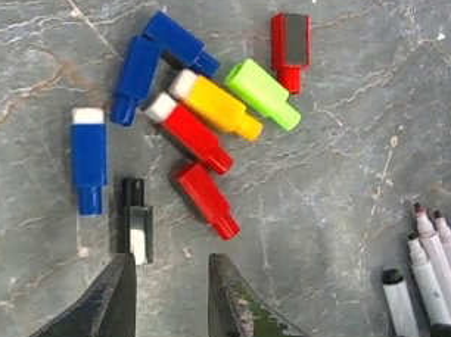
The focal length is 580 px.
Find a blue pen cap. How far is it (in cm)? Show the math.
Position in the image: (87, 134)
Opposite edges: (87, 107), (91, 213)
Apparent size = √((91 − 87)² + (213 − 107)²) = 106 px
Physical size ≈ 4.0 cm
Distance from the camera = focal length × physical size ÷ apparent size = 580 × 4.0 ÷ 106 = 21.9 cm
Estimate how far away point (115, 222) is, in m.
0.23
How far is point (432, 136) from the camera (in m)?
0.28
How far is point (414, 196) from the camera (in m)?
0.28
